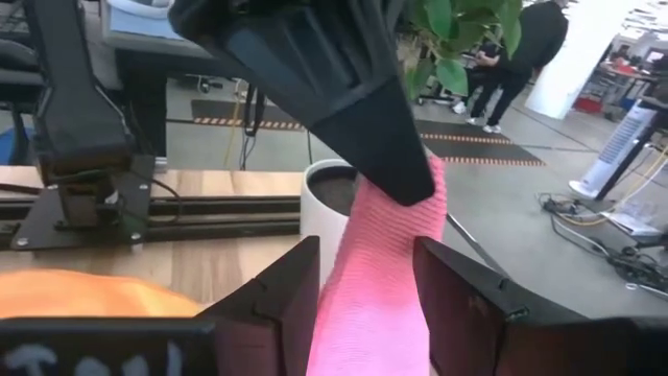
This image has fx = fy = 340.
**I need to know whether the cloth at [372, 332] is less than 2 centimetres from the hand's fingertips.**
no

**Which way is the white pot at [324, 220] from the gripper, left or right?**
left

**After going 10 centimetres forward, am I still short of the white pot at [324, 220]?**
yes

